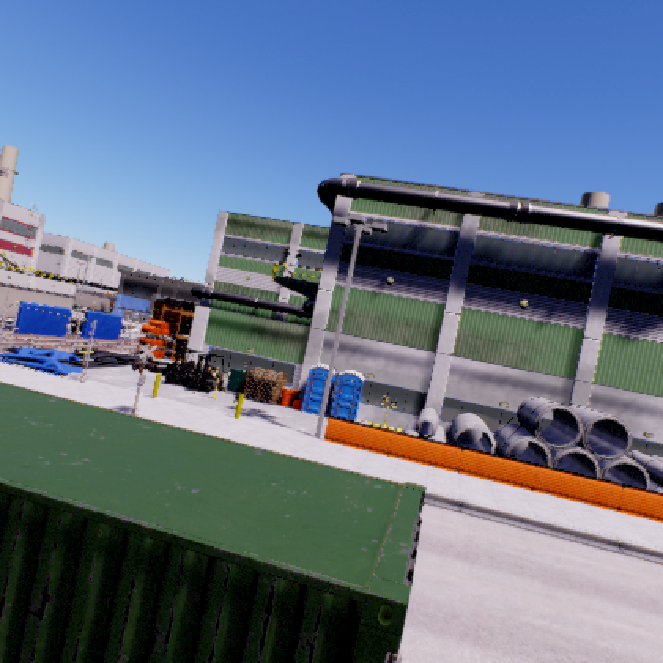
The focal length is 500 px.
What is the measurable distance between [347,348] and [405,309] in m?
4.39

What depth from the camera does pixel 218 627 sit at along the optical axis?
8.29 feet

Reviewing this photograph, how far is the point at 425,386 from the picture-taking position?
30.5 meters

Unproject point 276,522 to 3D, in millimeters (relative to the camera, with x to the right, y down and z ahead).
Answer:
(-331, 1159, 3044)

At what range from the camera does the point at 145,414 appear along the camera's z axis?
67.3 feet

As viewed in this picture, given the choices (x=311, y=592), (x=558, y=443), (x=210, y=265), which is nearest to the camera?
(x=311, y=592)

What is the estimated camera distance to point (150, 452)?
13.0ft

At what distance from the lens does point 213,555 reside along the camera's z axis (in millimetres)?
2542

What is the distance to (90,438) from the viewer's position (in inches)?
159

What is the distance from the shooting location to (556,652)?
350 inches

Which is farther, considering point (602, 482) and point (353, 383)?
point (353, 383)

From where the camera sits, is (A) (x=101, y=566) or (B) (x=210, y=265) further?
(B) (x=210, y=265)

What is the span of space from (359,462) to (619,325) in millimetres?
18605

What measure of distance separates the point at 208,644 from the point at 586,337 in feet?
99.3

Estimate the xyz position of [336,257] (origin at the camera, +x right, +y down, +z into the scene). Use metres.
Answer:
(0.34, -4.64, 31.99)

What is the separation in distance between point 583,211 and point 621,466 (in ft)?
45.4

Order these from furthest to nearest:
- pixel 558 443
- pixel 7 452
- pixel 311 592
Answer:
1. pixel 558 443
2. pixel 7 452
3. pixel 311 592

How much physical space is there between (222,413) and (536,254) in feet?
66.1

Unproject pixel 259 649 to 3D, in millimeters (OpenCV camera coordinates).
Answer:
(-354, 1572, 2466)

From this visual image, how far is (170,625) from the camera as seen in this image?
2582 millimetres

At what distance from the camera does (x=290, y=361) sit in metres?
32.5

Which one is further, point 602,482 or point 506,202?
point 506,202

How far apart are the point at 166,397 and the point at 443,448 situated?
559 inches
